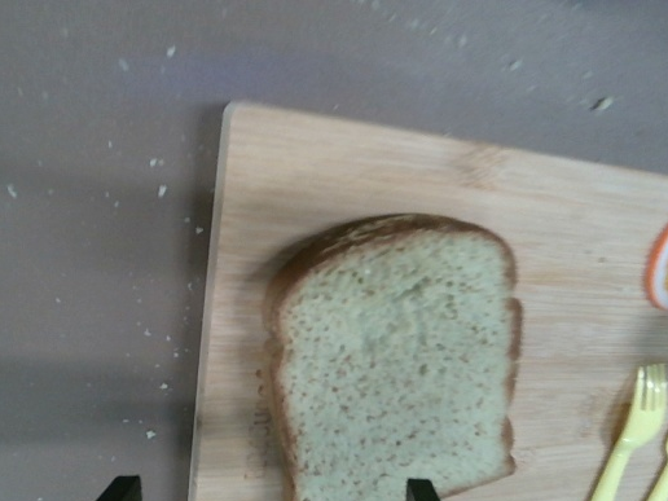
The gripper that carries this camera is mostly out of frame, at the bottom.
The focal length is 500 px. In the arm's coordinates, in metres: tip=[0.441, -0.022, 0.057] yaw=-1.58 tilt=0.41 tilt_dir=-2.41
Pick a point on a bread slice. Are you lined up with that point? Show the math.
Bread slice: at (392, 316)
Going straight down, the gripper lands at: (248, 407)
Offset right in the picture ≈ 0.054 m
Offset up in the picture ≈ 0.042 m
Picture right, in the arm's axes = (cos(yaw), sin(yaw)) = (cos(-1.58), sin(-1.58)) = (-0.009, -1.000)
Picture up, in the arm's axes = (-sin(yaw), cos(yaw)) = (1.000, -0.009)
Move = offset right × picture right + offset up × picture up = 0.054 × (-0.009, -1.000) + 0.042 × (1.000, -0.009) = (0.042, -0.054) m
Target = tip + move = (0.441, -0.022) + (0.042, -0.054) = (0.483, -0.076) m
Distance to move = √(0.042² + (-0.054)²) = 0.068 m
Lined up (within 0.02 m)? 0.068 ≥ 0.02, so no
